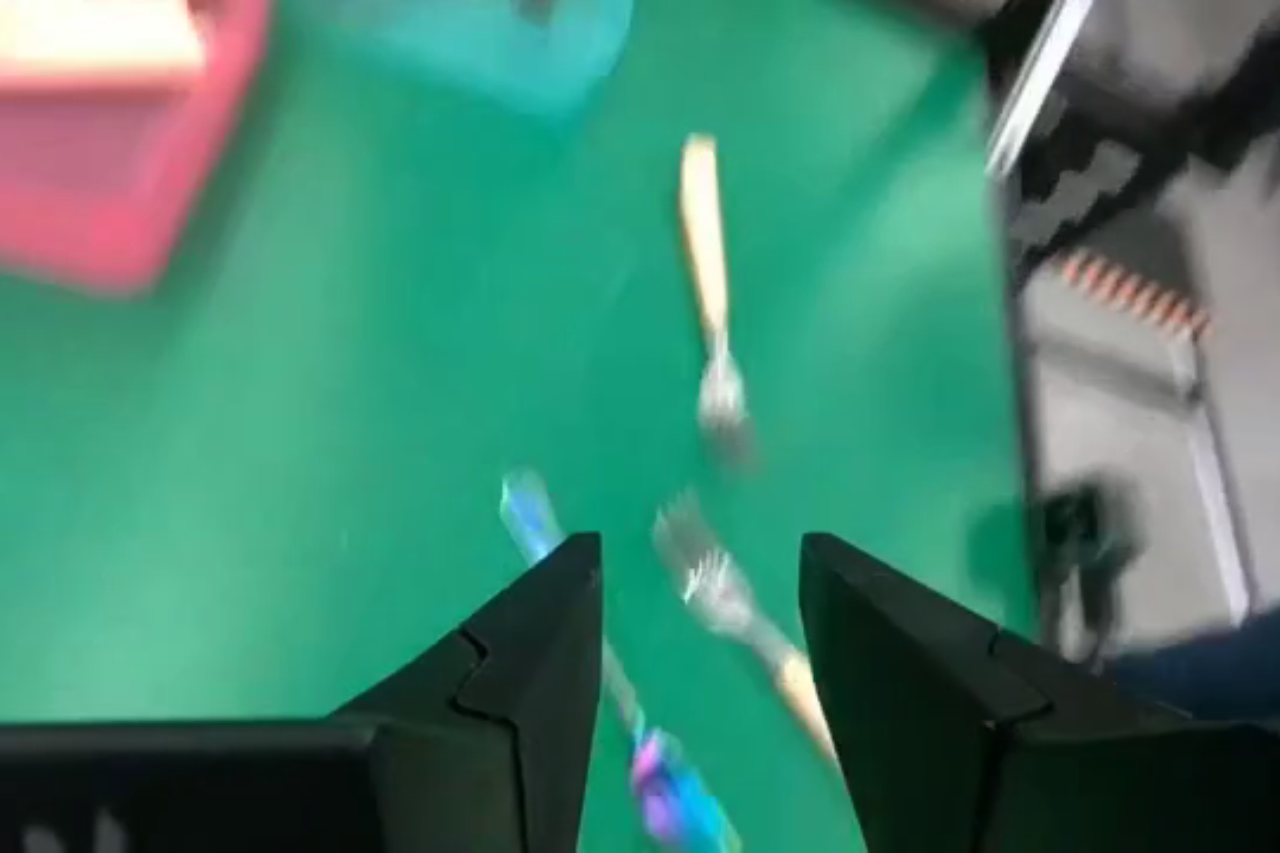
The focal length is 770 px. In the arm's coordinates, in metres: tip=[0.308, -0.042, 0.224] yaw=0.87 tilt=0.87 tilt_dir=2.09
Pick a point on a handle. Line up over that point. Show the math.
Handle: at (700, 155)
Going straight down, the gripper lands at: (441, 716)
Offset right in the image: about 0.118 m
Offset up in the image: about 0.326 m
Image right, in the arm's axes = (cos(yaw), sin(yaw)) = (cos(0.87), sin(0.87)) = (0.645, 0.764)
Image up, in the arm's axes = (-sin(yaw), cos(yaw)) = (-0.764, 0.645)
Move = offset right * image right + offset up * image up = 0.118 * (0.645, 0.764) + 0.326 * (-0.764, 0.645) = (-0.173, 0.300) m
Target = tip + move = (0.308, -0.042) + (-0.173, 0.300) = (0.135, 0.258) m
Length of the move = sqrt((-0.173)^2 + 0.300^2) = 0.346 m
Already lined up (within 0.02 m)? 0.346 >= 0.02, so no
